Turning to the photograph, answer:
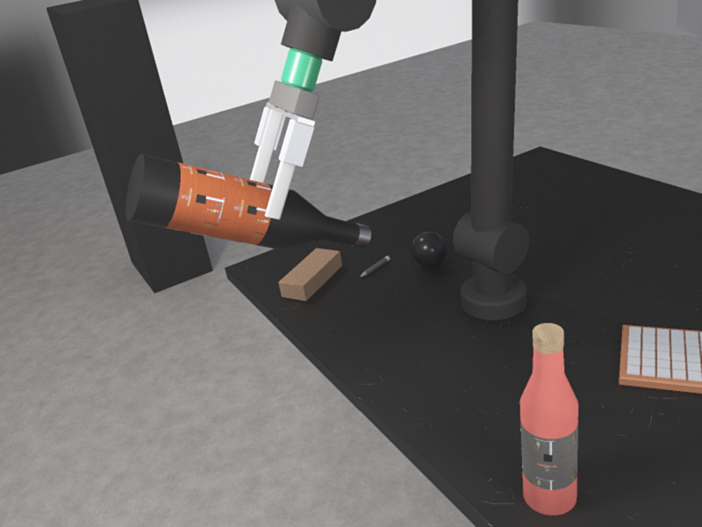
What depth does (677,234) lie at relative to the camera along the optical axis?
128.4 centimetres

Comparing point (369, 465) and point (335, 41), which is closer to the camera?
point (335, 41)

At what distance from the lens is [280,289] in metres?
1.286

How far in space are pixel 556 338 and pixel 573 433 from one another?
0.120 m

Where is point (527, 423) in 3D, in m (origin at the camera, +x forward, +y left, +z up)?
(0.733, -0.188, -0.171)

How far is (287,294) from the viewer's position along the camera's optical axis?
1.283 metres

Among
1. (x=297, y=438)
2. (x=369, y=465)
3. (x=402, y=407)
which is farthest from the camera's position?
(x=297, y=438)

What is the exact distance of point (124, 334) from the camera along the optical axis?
2.712 meters

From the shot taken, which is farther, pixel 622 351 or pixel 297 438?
pixel 297 438

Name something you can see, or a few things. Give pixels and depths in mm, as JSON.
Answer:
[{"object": "box", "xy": [310, 274], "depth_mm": 1285}, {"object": "bottle", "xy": [228, 207], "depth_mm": 778}]

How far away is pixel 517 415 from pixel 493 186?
1.118 ft

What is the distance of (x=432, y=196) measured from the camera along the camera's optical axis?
63.06 inches

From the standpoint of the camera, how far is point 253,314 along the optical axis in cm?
270.5

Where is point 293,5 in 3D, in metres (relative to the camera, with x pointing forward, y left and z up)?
(0.766, 0.064, 0.287)

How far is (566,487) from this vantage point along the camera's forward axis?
76.0cm

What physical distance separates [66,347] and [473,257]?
208.3 centimetres

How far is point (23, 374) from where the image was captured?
2.563 metres

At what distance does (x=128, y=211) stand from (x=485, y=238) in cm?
54.8
